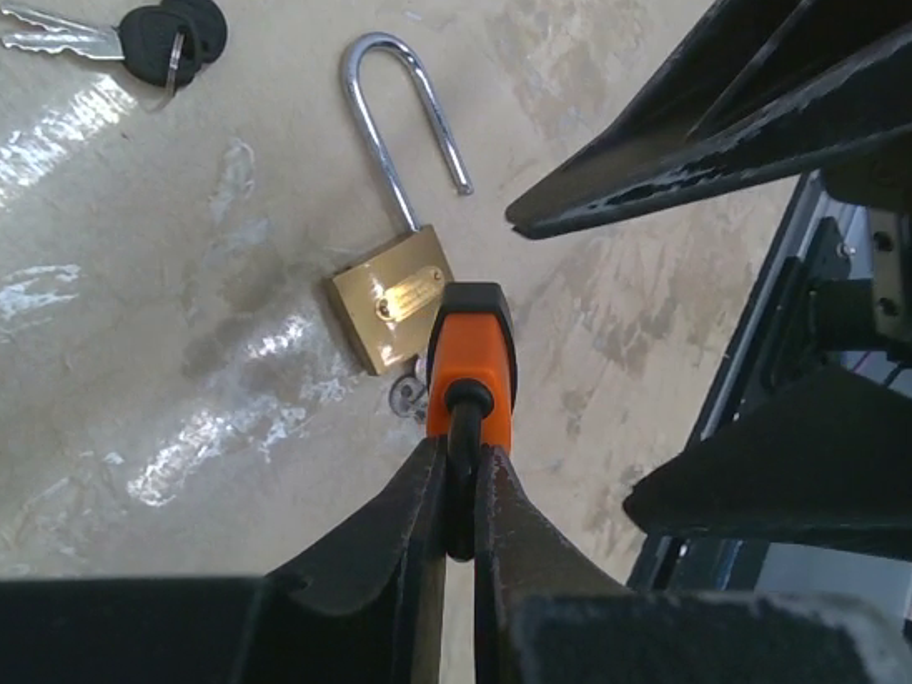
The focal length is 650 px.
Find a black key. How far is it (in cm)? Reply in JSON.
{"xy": [148, 30], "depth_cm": 20.3}
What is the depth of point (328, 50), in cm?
26.3
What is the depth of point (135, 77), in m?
0.211
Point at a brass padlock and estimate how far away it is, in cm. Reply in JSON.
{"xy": [385, 297], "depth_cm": 26.6}
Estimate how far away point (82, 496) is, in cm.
20.7
